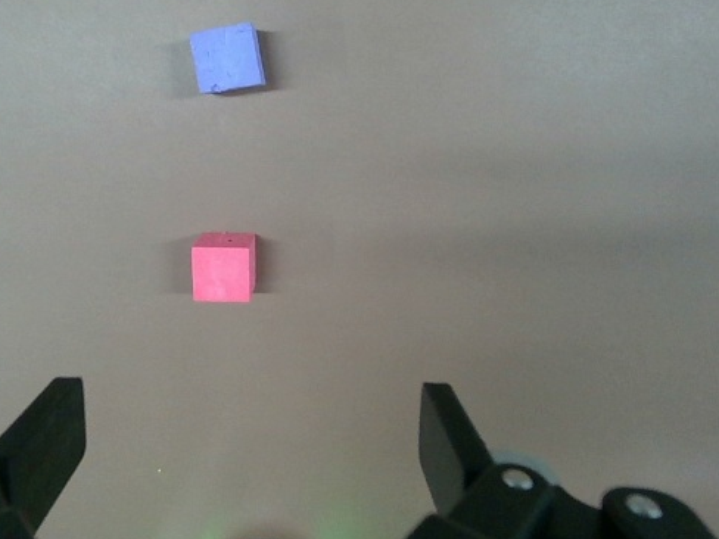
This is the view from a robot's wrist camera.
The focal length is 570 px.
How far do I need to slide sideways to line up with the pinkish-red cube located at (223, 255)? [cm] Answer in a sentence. Lining my fingers up with the pinkish-red cube located at (223, 255) takes a sideways move of 5.8 centimeters left.
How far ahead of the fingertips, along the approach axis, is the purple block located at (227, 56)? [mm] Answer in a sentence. The axial distance from the jaws to the purple block located at (227, 56) is 401 millimeters.
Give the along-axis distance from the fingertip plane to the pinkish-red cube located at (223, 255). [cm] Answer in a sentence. Depth-wise, along the approach, the pinkish-red cube located at (223, 255) lies in front of the fingers by 42.0 centimeters.
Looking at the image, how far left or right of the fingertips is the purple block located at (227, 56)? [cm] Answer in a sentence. For the fingers to line up with the purple block located at (227, 56), the hand should shift 4.9 centimeters left.
